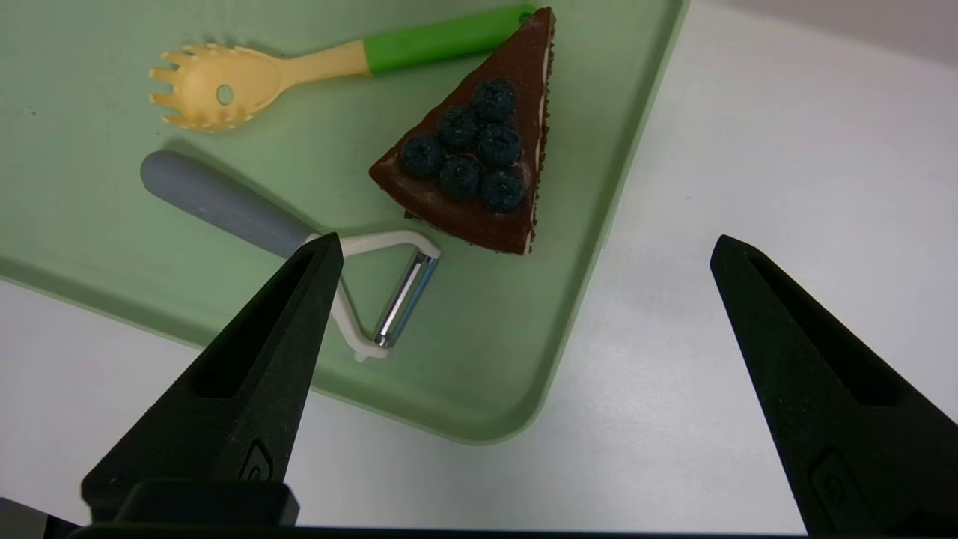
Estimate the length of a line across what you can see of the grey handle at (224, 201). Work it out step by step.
Actual size: about 2.2 cm
Endpoints: (213, 224), (234, 182)
Size in pixels = sqrt((234 - 213)^2 + (224 - 182)^2) = 47 px
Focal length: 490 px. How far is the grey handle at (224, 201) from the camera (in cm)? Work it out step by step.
Depth = focal length * actual size / size in pixels = 490 * 2.2 / 47 = 22.9 cm
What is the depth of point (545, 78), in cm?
18.2
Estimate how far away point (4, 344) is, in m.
0.270
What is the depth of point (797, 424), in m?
0.084
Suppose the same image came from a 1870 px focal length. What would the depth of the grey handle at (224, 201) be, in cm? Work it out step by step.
Depth = focal length * actual size / size in pixels = 1870 * 2.2 / 47 = 87.5 cm
